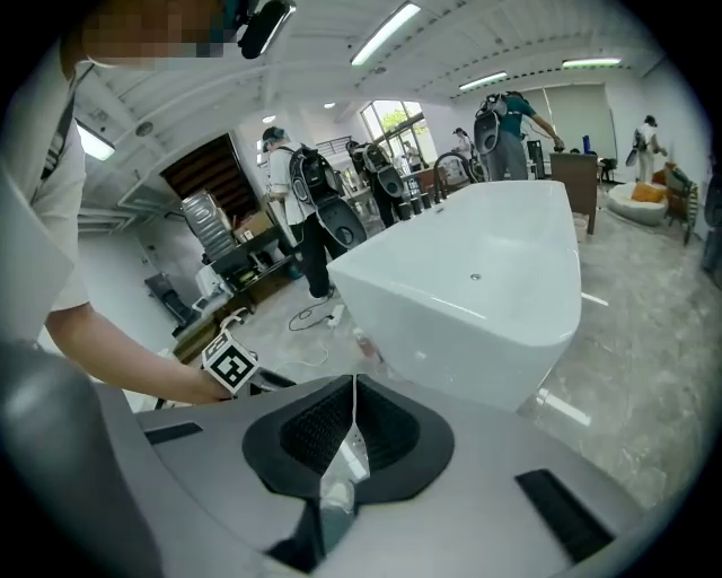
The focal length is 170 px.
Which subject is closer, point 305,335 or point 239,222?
point 305,335

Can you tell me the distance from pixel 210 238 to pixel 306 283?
1776 millimetres

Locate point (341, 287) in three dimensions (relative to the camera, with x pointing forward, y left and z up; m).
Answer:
(0.702, 0.067, 0.012)

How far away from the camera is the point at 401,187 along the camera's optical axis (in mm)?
2177

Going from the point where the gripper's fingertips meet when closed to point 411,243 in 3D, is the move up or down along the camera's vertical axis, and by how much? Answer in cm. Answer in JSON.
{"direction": "up", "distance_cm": 28.9}

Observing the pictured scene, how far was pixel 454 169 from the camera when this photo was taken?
3.424m

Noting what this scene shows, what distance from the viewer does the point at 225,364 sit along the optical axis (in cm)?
20.8

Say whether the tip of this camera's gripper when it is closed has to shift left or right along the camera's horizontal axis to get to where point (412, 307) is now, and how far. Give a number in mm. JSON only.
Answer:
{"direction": "right", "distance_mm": 126}

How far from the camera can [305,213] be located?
3.987 ft

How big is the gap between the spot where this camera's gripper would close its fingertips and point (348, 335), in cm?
106.5

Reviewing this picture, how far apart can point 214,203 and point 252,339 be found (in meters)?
2.228

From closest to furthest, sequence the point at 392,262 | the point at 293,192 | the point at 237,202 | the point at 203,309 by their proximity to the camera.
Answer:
1. the point at 392,262
2. the point at 293,192
3. the point at 203,309
4. the point at 237,202

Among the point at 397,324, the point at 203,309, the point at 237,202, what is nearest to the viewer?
the point at 397,324

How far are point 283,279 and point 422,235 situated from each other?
2351 mm

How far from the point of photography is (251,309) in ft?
7.103

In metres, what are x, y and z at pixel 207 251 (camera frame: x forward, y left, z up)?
(2.145, 2.383, 0.622)

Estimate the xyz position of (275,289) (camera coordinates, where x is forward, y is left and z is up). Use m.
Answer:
(2.537, 1.287, 0.012)

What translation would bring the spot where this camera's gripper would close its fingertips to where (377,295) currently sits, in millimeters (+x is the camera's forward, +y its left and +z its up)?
(358, -62, 39)

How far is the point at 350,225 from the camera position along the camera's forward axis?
1332 millimetres

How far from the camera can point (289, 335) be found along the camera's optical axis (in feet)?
4.629

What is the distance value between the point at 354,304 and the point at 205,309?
7.684ft

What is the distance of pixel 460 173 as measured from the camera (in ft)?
11.471

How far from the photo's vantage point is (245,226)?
2136 mm

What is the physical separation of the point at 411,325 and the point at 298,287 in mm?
2093

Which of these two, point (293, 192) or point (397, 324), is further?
point (293, 192)

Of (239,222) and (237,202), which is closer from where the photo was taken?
(239,222)

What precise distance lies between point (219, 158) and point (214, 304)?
8.667ft
